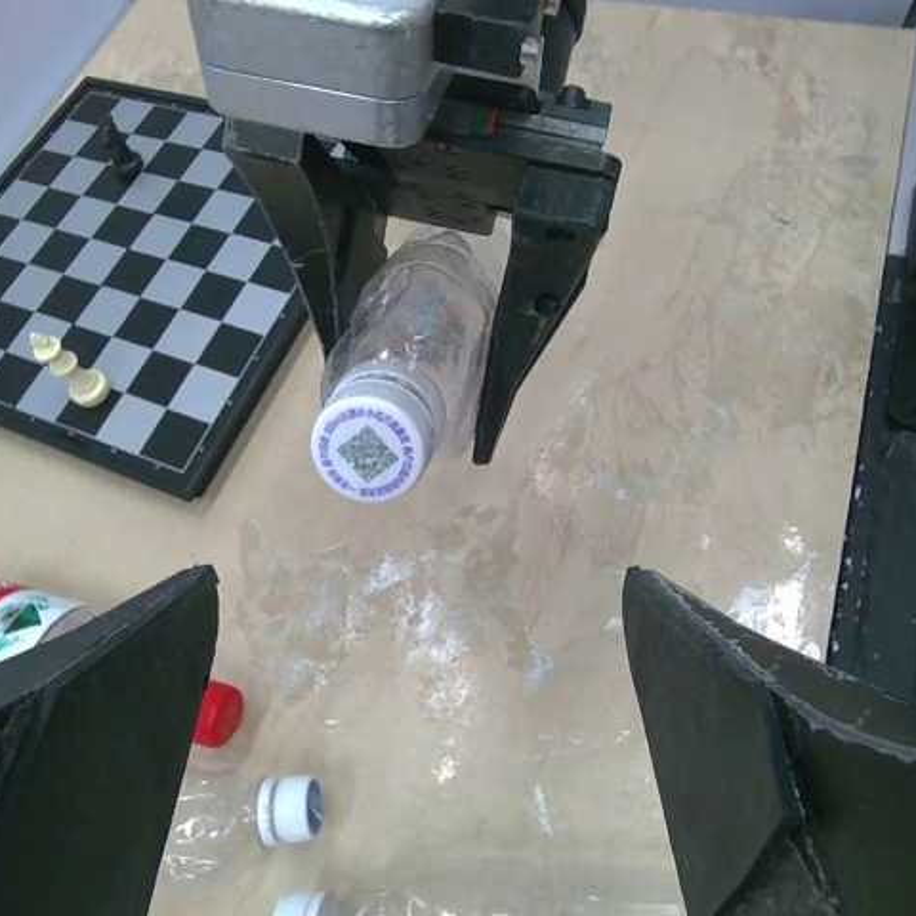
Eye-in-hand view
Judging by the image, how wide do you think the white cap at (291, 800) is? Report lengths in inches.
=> 1.2 inches
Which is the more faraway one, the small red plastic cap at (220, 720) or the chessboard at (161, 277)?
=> The chessboard
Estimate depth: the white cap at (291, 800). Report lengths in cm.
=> 34.6 centimetres
